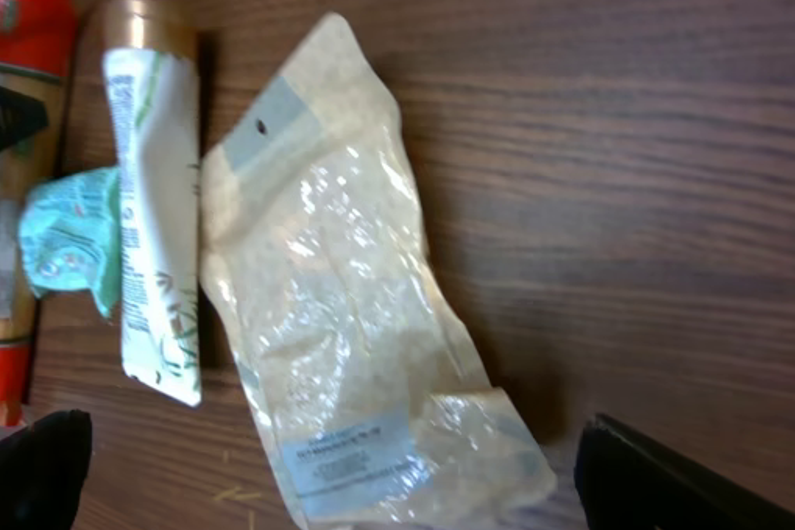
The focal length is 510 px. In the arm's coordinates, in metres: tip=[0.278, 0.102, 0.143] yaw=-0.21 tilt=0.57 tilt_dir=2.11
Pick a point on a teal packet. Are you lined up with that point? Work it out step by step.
Teal packet: pixel (69, 226)
Going straight down, the gripper lands at: (448, 335)
Error right in the picture ~ -0.228 m
Error up in the picture ~ 0.047 m
Picture right, in the arm's axes = (cos(yaw), sin(yaw)) = (cos(-0.21), sin(-0.21)) = (0.978, -0.208)
Picture up, in the arm's axes = (-sin(yaw), cos(yaw)) = (0.208, 0.978)
Move = error right * picture right + error up * picture up = -0.228 * (0.978, -0.208) + 0.047 * (0.208, 0.978) = (-0.213, 0.093) m
New position = tip + move = (0.278, 0.102) + (-0.213, 0.093) = (0.065, 0.195) m
Distance to move = sqrt((-0.213)**2 + 0.093**2) = 0.232 m
Lined up (within 0.02 m)? 0.232 >= 0.02, so no
